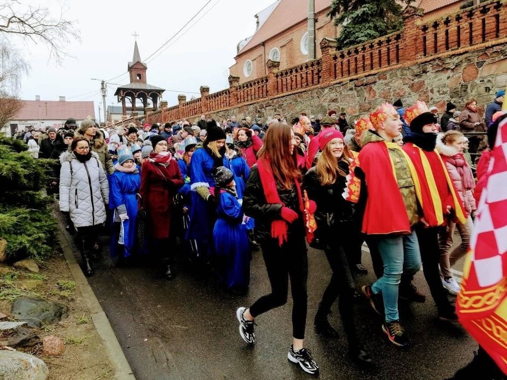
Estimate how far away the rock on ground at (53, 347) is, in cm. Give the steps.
Edges: (42, 346), (64, 346)
Real size: about 19.4 cm
Size in pixels = 64 - 42 = 22 px
Focal length: about 370 px
Depth = focal length * real size / size in pixels = 370 * 19.4 / 22 = 326.3 cm
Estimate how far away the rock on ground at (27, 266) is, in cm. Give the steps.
Edges: (14, 263), (39, 270)
Real size: about 35.0 cm
Size in pixels = sqrt((39 - 14)^2 + (270 - 263)^2) = 26 px
Depth = focal length * real size / size in pixels = 370 * 35.0 / 26 = 498.1 cm
